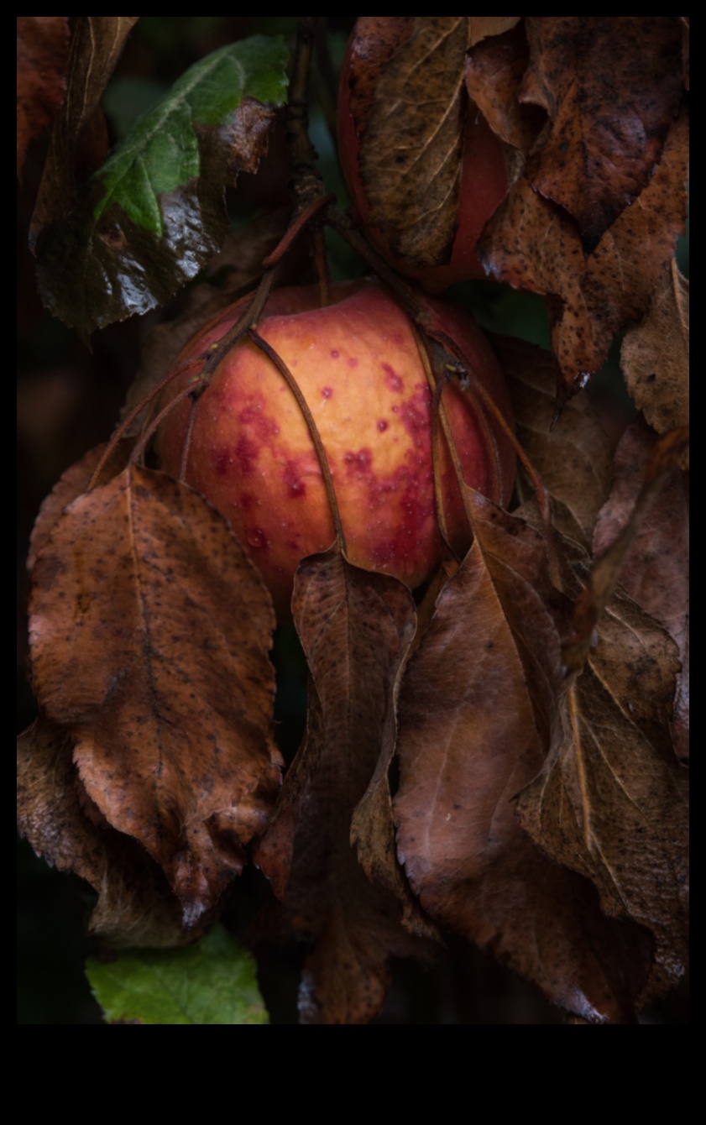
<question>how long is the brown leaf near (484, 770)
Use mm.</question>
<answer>about 101 millimetres</answer>
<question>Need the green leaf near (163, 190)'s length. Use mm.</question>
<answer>about 74 millimetres</answer>
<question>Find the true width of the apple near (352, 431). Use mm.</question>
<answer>about 71 millimetres</answer>
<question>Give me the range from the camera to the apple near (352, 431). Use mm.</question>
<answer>about 310 millimetres</answer>
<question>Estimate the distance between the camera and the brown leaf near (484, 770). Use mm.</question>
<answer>about 312 millimetres</answer>
